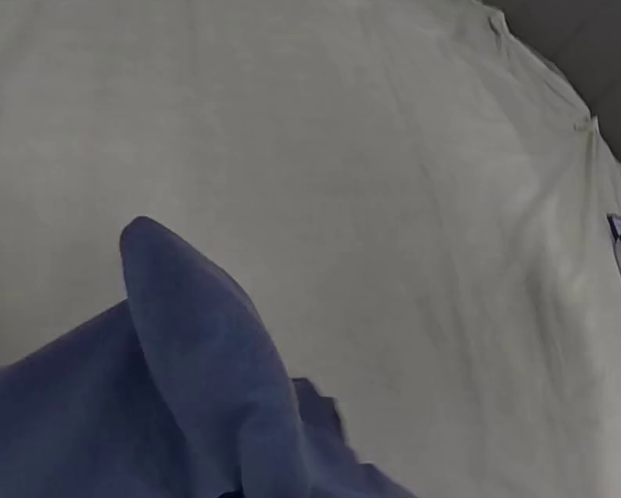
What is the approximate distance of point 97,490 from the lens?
15.8 cm

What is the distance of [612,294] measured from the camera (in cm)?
49.2

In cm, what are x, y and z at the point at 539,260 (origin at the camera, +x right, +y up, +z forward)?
(24.5, -0.7, 43.8)

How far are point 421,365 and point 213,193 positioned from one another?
185 mm

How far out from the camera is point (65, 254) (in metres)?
0.222

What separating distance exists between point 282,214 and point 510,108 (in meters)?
0.485

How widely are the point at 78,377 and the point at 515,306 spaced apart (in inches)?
14.12

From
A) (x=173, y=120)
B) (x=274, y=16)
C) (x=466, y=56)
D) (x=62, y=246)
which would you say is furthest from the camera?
(x=466, y=56)

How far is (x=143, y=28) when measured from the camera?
0.359 metres

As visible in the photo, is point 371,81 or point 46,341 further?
point 371,81

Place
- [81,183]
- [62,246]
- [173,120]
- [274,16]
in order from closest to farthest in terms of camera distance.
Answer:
[62,246] < [81,183] < [173,120] < [274,16]

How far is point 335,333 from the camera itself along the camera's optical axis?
27.8 cm

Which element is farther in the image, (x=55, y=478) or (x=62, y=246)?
(x=62, y=246)

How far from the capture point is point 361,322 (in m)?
0.292

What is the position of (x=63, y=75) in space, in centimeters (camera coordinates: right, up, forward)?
(-18.4, 13.8, 29.0)

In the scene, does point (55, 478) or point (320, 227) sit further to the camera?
point (320, 227)

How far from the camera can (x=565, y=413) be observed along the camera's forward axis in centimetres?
34.5

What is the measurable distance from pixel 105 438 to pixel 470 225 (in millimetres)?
358

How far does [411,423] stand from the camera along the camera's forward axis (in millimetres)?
269

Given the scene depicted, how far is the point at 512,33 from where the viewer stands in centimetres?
93.0

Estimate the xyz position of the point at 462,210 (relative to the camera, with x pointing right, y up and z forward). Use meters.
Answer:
(0.147, 0.040, 0.416)

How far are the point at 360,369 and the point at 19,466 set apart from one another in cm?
20.3

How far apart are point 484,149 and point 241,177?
33.0cm
